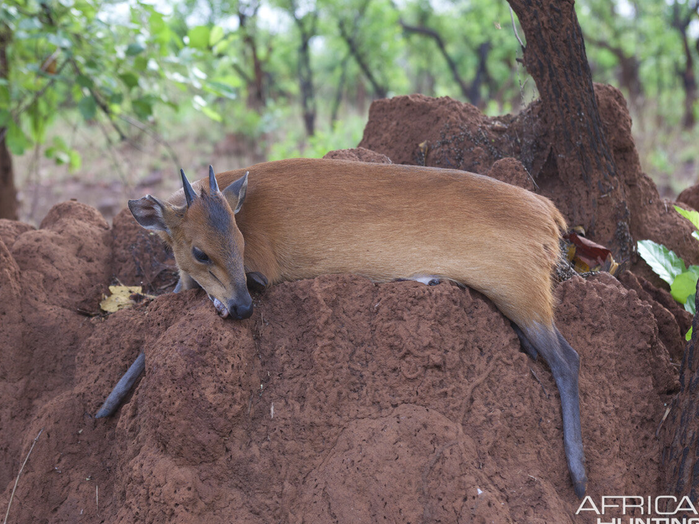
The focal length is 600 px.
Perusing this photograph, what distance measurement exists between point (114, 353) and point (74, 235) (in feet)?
3.98

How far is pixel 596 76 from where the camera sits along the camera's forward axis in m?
26.4

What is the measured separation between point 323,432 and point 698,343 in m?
1.87

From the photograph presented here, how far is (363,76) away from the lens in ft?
78.3

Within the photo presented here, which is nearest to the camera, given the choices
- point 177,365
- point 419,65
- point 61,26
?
point 177,365

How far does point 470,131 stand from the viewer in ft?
15.2

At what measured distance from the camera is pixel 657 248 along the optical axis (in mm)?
4165

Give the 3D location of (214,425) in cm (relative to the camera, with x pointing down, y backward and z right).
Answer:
(77, -279, -64)

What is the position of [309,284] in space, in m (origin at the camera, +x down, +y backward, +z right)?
(0.12, -3.18, -0.22)

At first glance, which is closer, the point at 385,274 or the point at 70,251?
the point at 385,274

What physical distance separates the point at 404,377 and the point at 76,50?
14.1 feet

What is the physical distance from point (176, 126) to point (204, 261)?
16.6m

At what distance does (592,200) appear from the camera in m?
4.22

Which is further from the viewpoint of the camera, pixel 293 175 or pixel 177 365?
pixel 293 175

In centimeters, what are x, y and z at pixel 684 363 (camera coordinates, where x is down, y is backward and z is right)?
(51, -304, 167)

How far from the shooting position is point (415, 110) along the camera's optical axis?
4884mm

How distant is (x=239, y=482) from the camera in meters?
2.84

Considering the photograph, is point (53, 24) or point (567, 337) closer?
point (567, 337)

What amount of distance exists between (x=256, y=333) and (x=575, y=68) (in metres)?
2.71

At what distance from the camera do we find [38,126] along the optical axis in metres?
5.79

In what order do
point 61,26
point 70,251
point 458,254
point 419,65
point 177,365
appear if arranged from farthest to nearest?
point 419,65, point 61,26, point 70,251, point 458,254, point 177,365

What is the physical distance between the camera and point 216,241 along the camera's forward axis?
3.18 m

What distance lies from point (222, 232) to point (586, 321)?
2028 mm
